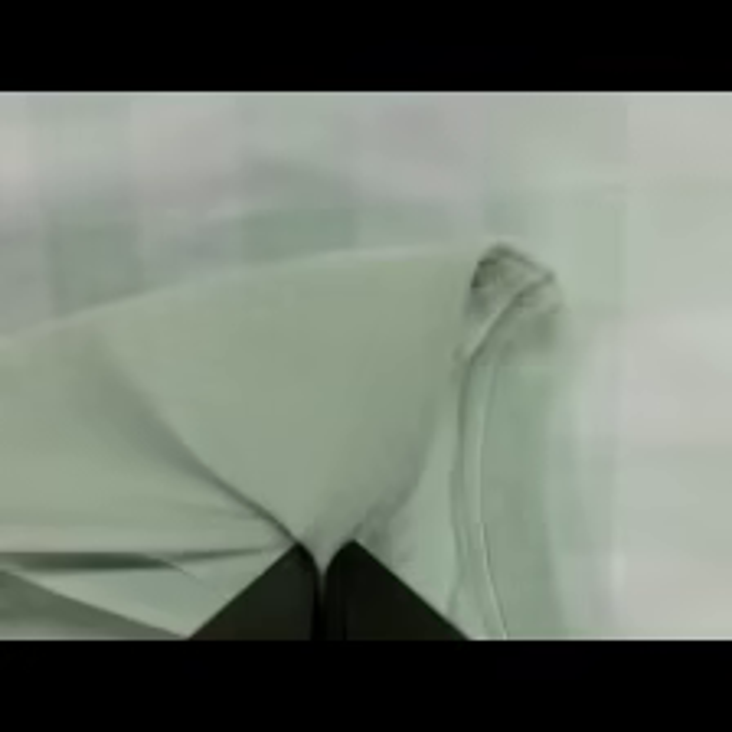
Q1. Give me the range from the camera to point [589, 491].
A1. about 0.253 meters

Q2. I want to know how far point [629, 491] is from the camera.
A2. about 0.250 meters

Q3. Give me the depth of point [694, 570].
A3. about 0.249 meters

